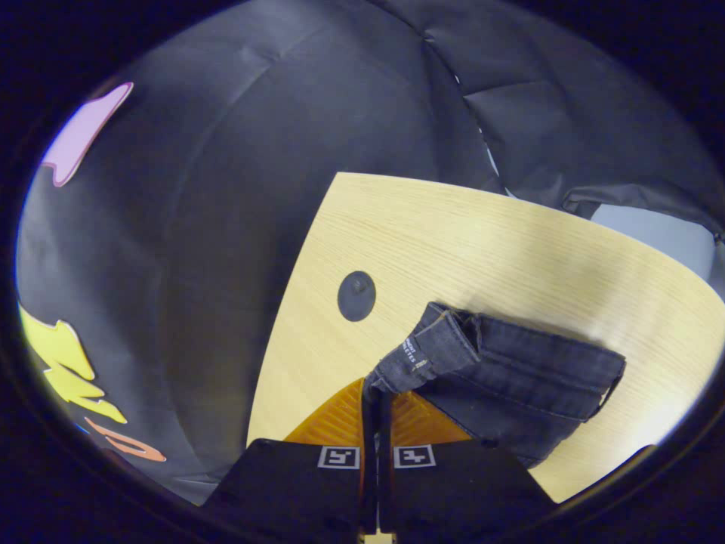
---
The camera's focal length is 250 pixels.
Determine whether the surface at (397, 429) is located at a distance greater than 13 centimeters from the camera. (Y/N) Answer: N.
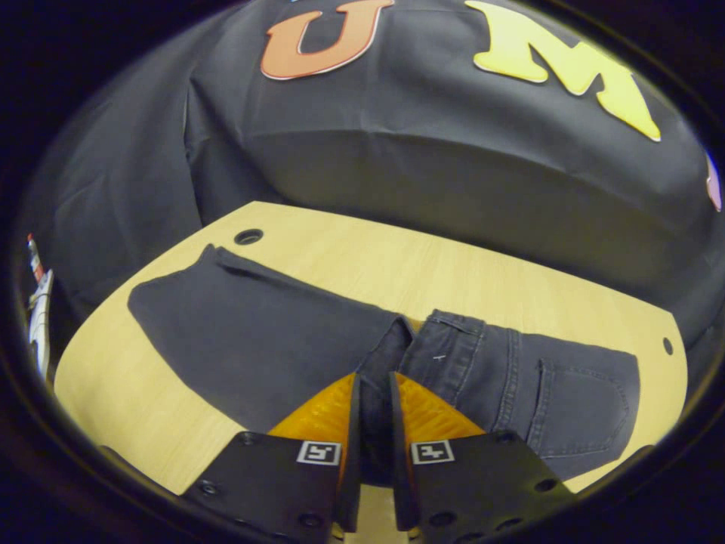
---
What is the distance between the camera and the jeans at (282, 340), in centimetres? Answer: 20.3 centimeters.
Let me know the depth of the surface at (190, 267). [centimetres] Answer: 29.5 centimeters.
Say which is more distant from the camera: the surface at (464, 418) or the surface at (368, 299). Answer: The surface at (368, 299).
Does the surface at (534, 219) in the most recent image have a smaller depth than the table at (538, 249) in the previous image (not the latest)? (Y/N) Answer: N.
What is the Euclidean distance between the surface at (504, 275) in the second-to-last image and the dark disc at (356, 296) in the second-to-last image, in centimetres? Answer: 15.4 centimeters.
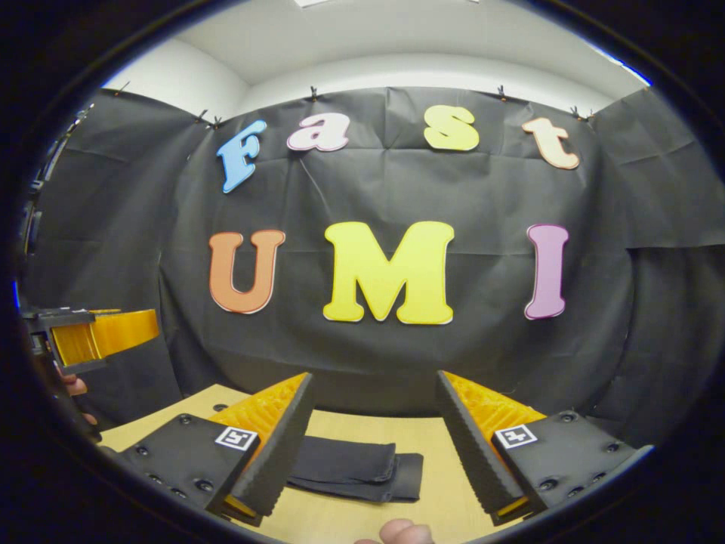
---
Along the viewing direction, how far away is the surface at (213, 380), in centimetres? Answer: 63.8 centimeters.
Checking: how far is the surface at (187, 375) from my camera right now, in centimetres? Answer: 58.8 centimeters.
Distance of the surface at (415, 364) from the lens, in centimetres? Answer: 58.5 centimeters.
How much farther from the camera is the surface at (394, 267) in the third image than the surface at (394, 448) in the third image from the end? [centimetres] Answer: 55.2 centimeters.
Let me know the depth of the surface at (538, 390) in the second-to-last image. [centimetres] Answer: 13.4 centimeters.
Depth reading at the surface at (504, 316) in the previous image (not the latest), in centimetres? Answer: 24.9 centimeters.
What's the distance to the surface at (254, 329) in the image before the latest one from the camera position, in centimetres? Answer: 21.4 centimeters.
